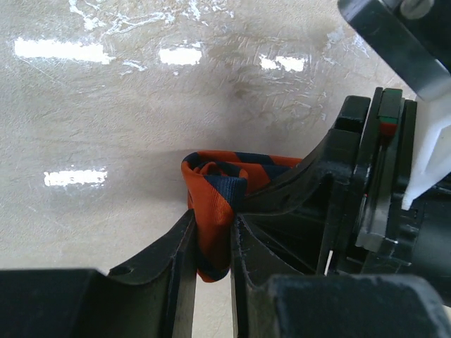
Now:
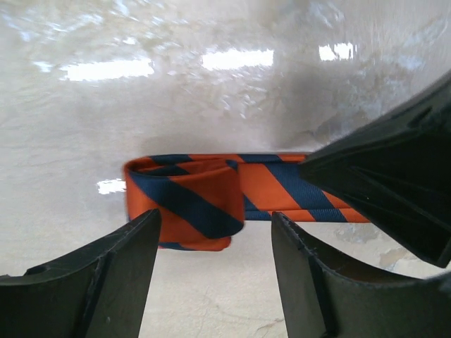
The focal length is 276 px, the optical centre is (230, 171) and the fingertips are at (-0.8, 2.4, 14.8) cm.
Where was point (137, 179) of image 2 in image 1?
[210, 177]
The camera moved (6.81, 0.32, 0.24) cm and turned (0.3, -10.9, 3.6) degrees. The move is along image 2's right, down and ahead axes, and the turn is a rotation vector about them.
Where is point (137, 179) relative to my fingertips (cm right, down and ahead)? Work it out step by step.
Match in image 1: (210, 177)
Lens distortion: small
Without the rotation = (210, 177) rotated by (-0.3, 10.9, -3.6) degrees = (263, 178)
Parallax in x = 263 - 137 = 126 px
Pixels from centre = 263 - 230 = 33 px
Depth = (focal length * move right - pixels from centre * move ahead) / parallax = (276 * 6.81 - 33 * 0.24) / 126 = (1879.56 - 7.92) / 126 = 1871.64 / 126 = 14.9 cm
Right of the camera = (x - centre x) * depth / focal length = (137 - 230) * 14.9 / 276 = -5.0 cm
Down from the camera = (y - centre y) * depth / focal length = (179 - 171) * 14.9 / 276 = 0.4 cm
From the fingertips = (right, down, depth) - fingertips = (-5.0, 0.4, 14.9) - (-0.8, 2.4, 14.8) = (-4.2, -2.0, 0.1) cm
Between the fingers? maybe
